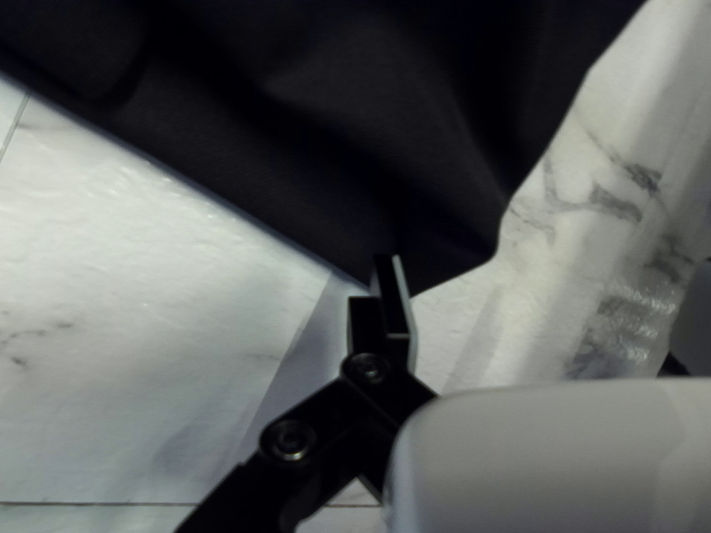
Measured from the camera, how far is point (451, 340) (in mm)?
231

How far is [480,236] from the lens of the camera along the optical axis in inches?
6.89

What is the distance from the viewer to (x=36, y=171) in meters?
0.11

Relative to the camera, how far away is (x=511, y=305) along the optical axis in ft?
0.84

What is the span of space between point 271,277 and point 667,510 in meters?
0.12

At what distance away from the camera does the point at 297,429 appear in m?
0.10

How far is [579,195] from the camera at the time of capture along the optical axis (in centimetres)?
26.5

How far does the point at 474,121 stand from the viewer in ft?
0.54

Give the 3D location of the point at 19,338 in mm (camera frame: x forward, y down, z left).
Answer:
(117, 17, 79)

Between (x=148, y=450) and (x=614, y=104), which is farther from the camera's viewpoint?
(x=614, y=104)

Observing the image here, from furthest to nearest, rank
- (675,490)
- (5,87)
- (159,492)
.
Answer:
(159,492) → (5,87) → (675,490)

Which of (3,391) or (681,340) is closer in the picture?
(3,391)

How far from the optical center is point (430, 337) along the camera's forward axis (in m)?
0.22

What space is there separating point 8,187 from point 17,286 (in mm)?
23

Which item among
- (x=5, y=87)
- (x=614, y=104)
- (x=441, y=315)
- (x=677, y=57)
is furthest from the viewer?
(x=677, y=57)

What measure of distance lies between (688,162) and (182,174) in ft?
1.07

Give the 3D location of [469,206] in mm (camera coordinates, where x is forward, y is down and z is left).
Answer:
(164, -19, -35)

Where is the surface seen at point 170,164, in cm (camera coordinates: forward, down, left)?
(12.5, -2.5, 4.6)

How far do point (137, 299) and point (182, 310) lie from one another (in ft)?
0.04

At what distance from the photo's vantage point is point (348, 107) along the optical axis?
0.13 meters

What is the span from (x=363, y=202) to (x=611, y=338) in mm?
254

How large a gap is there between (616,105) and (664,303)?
0.617 feet

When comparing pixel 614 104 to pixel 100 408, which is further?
pixel 614 104
